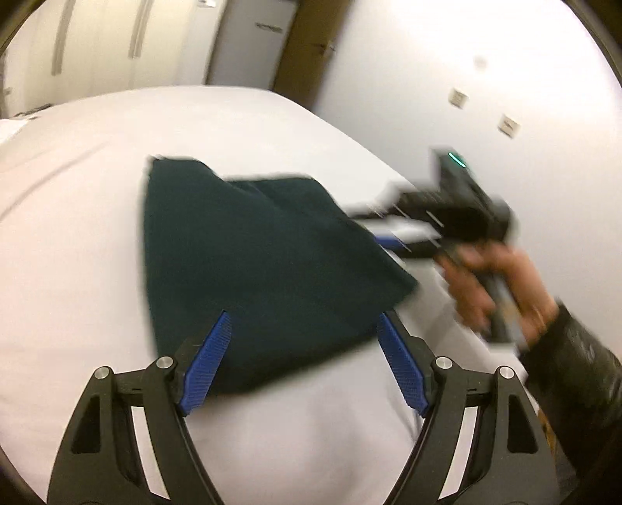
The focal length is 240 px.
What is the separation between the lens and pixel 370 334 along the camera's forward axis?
205mm

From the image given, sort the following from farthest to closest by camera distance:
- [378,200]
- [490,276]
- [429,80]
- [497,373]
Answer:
[429,80]
[378,200]
[490,276]
[497,373]

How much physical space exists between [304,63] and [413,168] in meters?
1.730

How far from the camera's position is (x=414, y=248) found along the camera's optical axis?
0.785 ft

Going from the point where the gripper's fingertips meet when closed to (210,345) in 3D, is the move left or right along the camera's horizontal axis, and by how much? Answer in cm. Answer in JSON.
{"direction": "left", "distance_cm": 3.8}

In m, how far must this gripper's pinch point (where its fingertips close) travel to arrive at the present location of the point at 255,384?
0.069

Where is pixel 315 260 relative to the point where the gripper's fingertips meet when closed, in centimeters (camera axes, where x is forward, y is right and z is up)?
(10.5, 1.1, 3.1)

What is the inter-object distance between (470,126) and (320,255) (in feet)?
5.005

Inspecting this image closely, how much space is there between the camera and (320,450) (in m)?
0.128

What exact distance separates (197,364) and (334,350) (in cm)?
13.2

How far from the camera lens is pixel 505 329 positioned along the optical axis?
0.162m

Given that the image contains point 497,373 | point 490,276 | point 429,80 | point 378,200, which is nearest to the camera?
point 497,373

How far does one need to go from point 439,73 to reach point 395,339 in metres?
1.822

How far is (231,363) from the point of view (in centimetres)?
14.6

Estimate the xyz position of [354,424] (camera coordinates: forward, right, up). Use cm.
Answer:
(14.9, 3.7, -12.8)

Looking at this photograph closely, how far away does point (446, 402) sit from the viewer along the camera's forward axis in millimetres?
54

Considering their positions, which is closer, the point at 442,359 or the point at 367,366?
the point at 442,359

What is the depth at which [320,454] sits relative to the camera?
126mm

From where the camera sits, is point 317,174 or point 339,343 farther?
point 317,174

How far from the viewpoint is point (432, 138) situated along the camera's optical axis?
1.344 metres

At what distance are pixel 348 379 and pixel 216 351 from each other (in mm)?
126

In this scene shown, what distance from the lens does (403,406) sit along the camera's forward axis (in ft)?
0.547

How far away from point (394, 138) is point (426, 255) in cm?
174.2

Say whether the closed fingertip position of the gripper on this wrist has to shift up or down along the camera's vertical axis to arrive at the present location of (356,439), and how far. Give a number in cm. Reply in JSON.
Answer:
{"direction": "down", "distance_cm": 10.3}

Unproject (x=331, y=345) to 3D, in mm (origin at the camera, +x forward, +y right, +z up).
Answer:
(183, 21, -71)

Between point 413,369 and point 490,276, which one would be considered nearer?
point 413,369

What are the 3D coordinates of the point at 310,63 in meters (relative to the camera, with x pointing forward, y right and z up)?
(1.950, 0.056, 2.029)
